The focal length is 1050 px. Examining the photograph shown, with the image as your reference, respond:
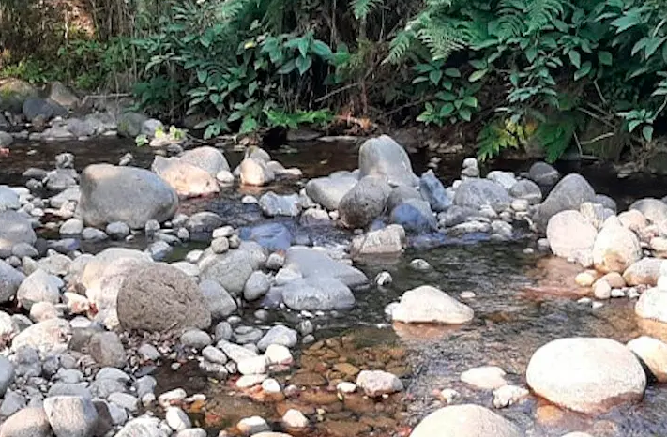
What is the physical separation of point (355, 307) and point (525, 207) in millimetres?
2199

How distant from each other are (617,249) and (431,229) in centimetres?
117

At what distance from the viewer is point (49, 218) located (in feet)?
21.4

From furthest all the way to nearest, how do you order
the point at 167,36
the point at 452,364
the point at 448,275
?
the point at 167,36, the point at 448,275, the point at 452,364

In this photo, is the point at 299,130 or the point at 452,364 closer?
the point at 452,364

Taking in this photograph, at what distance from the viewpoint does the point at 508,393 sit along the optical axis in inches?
154

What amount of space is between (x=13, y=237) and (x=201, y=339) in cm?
194

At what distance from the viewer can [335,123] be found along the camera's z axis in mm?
8907

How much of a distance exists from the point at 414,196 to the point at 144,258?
1912mm

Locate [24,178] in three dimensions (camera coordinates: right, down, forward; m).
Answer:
(-2.26, -0.30, 7.55)

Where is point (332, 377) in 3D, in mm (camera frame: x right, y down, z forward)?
(-4, 627, 4124)

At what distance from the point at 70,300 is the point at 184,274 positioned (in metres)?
0.64

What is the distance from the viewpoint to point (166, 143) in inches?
342

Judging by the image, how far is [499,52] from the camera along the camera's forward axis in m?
8.04

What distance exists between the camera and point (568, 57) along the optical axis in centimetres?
796

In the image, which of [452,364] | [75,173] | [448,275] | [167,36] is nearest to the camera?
[452,364]

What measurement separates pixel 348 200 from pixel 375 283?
1.12m

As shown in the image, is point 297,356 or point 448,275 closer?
point 297,356

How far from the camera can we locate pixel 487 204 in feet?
22.1

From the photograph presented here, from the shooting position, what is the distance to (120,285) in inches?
179

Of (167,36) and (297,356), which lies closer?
(297,356)

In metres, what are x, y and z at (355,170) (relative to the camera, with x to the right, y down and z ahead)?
(0.15, -0.35, 7.66)

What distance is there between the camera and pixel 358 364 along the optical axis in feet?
14.0
